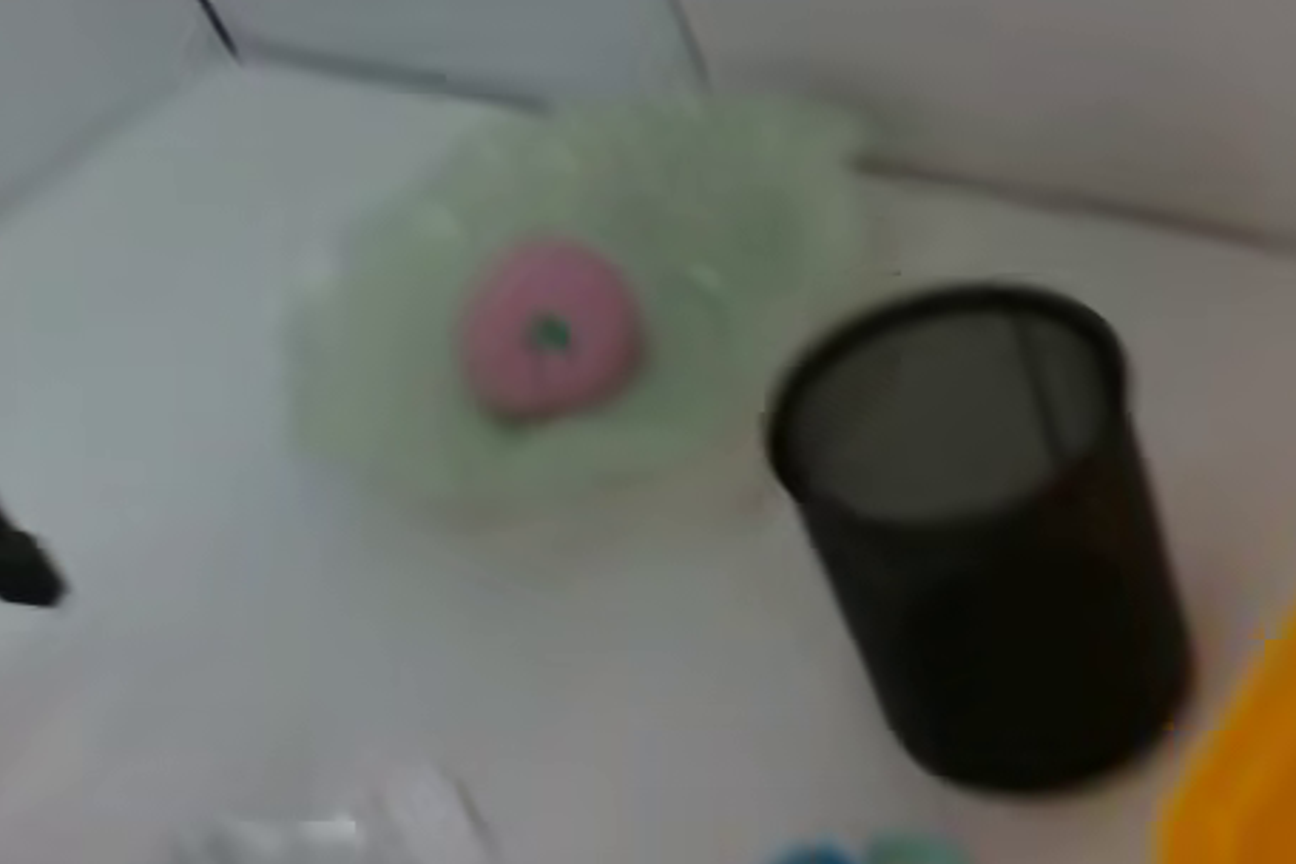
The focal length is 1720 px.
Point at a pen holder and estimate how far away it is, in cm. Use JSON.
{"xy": [987, 532], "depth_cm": 37.3}
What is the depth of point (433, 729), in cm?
52.9
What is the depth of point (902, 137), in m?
0.630
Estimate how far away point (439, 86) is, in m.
0.853
